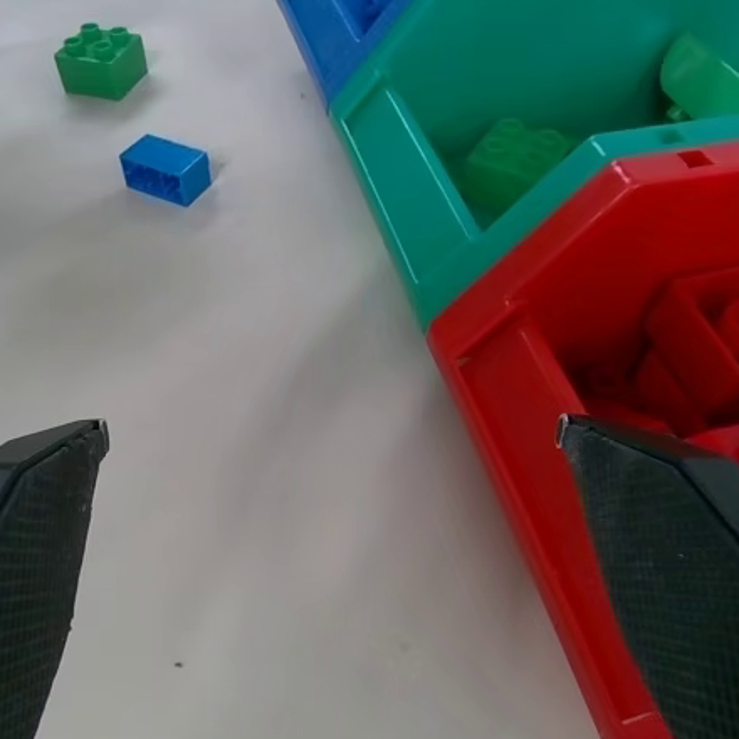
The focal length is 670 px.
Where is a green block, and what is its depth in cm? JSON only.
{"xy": [103, 62], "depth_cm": 30.8}
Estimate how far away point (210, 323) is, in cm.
23.3
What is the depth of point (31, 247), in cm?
25.5
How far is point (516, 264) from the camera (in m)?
0.161
